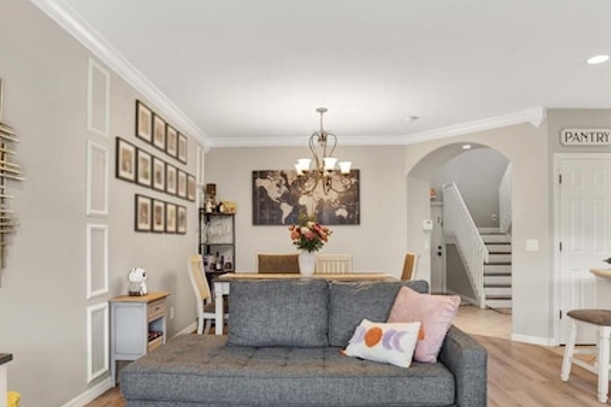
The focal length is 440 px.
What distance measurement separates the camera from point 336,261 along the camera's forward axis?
19.2 feet

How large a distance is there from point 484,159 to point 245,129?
5.95 m

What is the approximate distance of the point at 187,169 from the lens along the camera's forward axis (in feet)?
18.3

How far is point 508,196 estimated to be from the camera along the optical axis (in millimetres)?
9627

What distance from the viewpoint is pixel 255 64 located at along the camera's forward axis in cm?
382

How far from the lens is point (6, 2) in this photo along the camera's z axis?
2449 millimetres

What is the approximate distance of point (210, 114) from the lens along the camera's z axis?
526 centimetres

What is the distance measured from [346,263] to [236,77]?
113 inches

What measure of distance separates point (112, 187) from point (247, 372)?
2.02 m

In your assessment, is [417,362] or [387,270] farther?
[387,270]

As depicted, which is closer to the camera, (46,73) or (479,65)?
(46,73)

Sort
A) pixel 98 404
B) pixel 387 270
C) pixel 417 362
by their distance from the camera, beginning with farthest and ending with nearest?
pixel 387 270 → pixel 98 404 → pixel 417 362

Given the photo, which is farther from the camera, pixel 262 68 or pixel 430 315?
pixel 262 68

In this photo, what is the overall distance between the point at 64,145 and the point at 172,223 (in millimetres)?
2090

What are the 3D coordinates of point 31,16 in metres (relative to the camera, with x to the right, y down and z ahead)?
(-1.58, -1.07, 2.66)

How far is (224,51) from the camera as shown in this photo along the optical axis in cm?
357

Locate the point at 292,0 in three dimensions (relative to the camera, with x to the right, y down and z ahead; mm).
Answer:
(-79, -1238, 2842)

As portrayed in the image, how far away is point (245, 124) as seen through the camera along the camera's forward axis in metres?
5.72

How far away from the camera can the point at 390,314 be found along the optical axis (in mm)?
2890

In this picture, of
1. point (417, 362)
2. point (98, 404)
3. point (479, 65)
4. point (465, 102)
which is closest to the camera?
point (417, 362)

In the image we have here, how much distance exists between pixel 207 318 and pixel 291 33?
2.86m

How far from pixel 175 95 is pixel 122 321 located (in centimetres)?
234

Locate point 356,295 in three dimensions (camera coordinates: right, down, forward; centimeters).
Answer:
(35, 65, 302)
